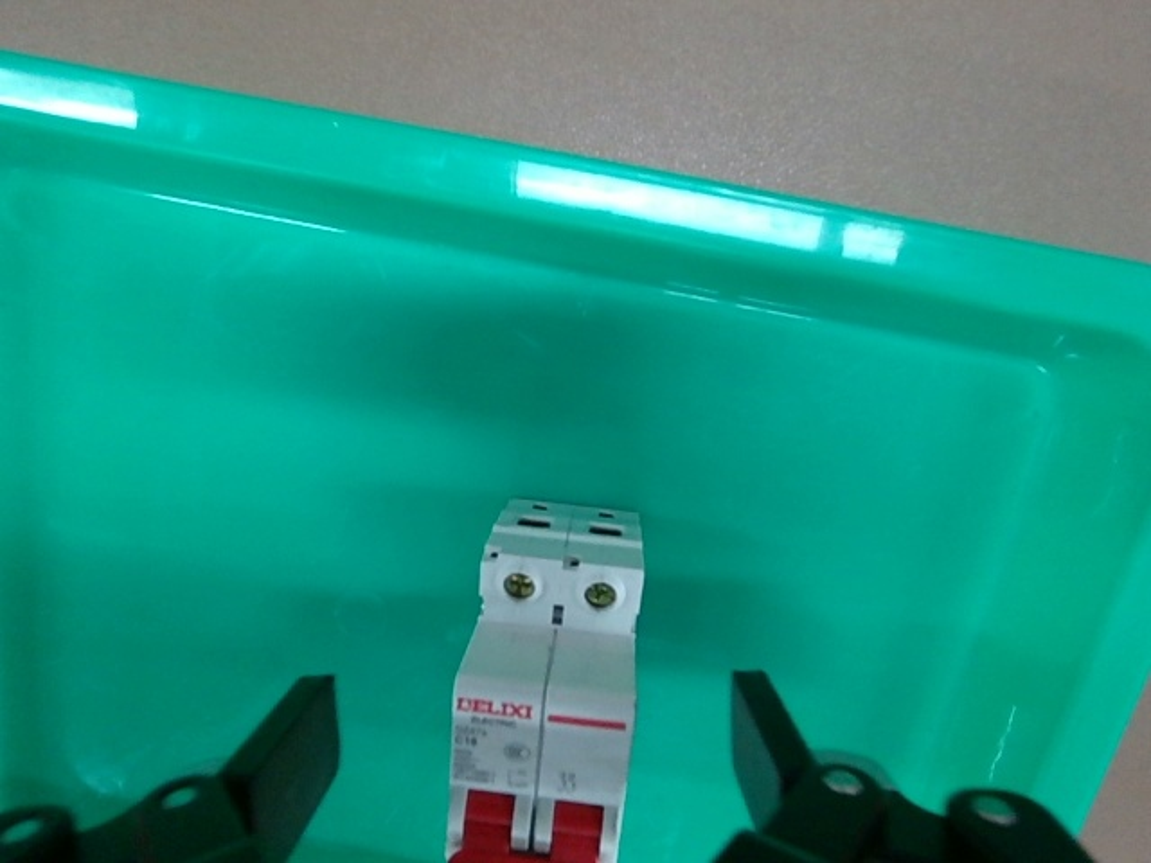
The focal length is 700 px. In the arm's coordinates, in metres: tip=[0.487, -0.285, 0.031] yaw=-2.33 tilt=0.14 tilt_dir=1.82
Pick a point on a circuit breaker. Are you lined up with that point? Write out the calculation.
Circuit breaker: at (549, 684)
Where the gripper would land: (534, 687)
Error right in the picture ≈ 0.006 m
Error up in the picture ≈ 0.018 m
Picture right, in the arm's axes = (cos(yaw), sin(yaw)) = (cos(-2.33), sin(-2.33)) = (-0.688, -0.725)
Picture up, in the arm's axes = (-sin(yaw), cos(yaw)) = (0.725, -0.688)
Move = error right * picture right + error up * picture up = 0.006 * (-0.688, -0.725) + 0.018 * (0.725, -0.688) = (0.009, -0.017) m
Target = tip + move = (0.487, -0.285) + (0.009, -0.017) = (0.496, -0.302) m
Distance to move = sqrt(0.009^2 + (-0.017)^2) = 0.019 m
Lined up (within 0.02 m)? 0.019 < 0.02, so yes
